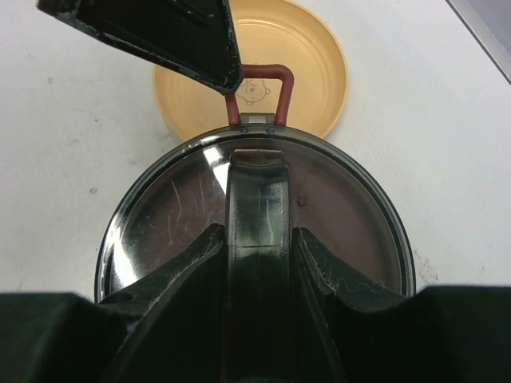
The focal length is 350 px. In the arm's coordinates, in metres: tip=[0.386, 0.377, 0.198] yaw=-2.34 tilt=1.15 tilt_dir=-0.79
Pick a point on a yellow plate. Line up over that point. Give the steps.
Yellow plate: at (285, 37)
Where the gripper would land: (257, 233)
Offset right in the picture ≈ 0.034 m
Offset up in the picture ≈ 0.248 m
Picture right, in the arm's axes = (cos(yaw), sin(yaw)) = (cos(-2.34), sin(-2.34)) = (-0.696, -0.718)
Picture up, in the arm's axes = (-sin(yaw), cos(yaw)) = (0.718, -0.696)
Move = offset right × picture right + offset up × picture up = 0.034 × (-0.696, -0.718) + 0.248 × (0.718, -0.696) = (0.154, -0.197) m
Goal = tip + move = (0.386, 0.377) + (0.154, -0.197) = (0.540, 0.180) m
Length of the move = √(0.154² + (-0.197)²) = 0.250 m
Lined up before moving (within 0.02 m)? 0.250 ≥ 0.02, so no
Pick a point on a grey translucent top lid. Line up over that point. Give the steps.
Grey translucent top lid: at (172, 203)
Where the gripper would land: (257, 233)
Offset right in the picture ≈ -0.040 m
Offset up in the picture ≈ 0.015 m
Picture right, in the arm's axes = (cos(yaw), sin(yaw)) = (cos(-2.34), sin(-2.34)) = (-0.696, -0.718)
Picture up, in the arm's axes = (-sin(yaw), cos(yaw)) = (0.718, -0.696)
Move = offset right × picture right + offset up × picture up = -0.040 × (-0.696, -0.718) + 0.015 × (0.718, -0.696) = (0.039, 0.018) m
Goal = tip + move = (0.386, 0.377) + (0.039, 0.018) = (0.425, 0.395) m
Length of the move = √(0.039² + 0.018²) = 0.043 m
Lined up before moving (within 0.02 m)? 0.043 ≥ 0.02, so no
